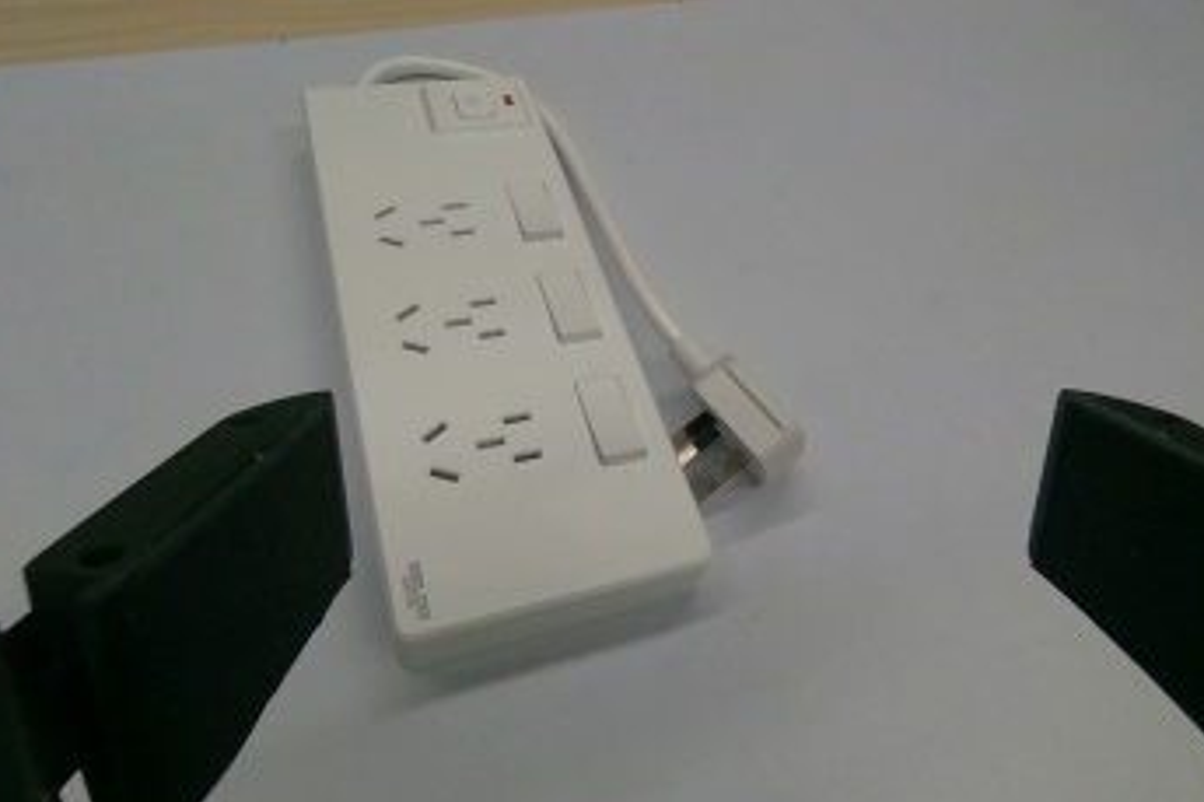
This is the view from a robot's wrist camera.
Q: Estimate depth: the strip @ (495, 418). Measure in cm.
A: The camera is 21.7 centimeters from the strip @ (495, 418).
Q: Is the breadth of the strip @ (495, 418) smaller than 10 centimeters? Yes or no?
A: Yes
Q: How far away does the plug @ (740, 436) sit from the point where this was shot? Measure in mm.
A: 220 millimeters, roughly.
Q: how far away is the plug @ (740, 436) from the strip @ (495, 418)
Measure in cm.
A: Around 7.0 centimeters, point to point.
